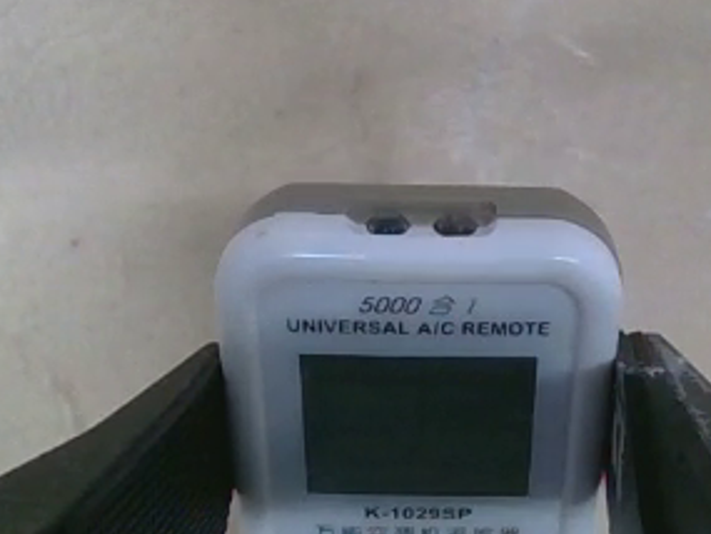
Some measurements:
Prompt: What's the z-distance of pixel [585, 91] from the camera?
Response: Roughly 20.3 centimetres.

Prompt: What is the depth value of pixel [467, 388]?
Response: Approximately 13.2 centimetres.

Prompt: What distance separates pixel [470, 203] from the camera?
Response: I'd say 12.9 centimetres.

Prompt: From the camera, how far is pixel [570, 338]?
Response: I'd say 12.7 centimetres.

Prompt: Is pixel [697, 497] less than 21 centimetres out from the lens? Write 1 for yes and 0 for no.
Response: 1

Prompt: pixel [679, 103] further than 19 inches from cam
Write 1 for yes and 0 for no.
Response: 0

